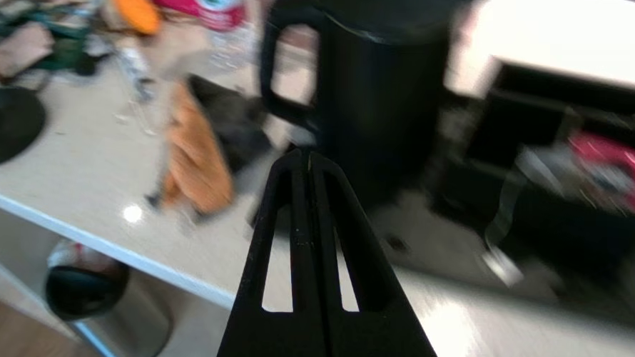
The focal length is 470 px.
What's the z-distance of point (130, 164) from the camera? 525 mm
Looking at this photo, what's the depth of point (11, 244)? 937 mm
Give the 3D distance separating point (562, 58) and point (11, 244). 1067 mm
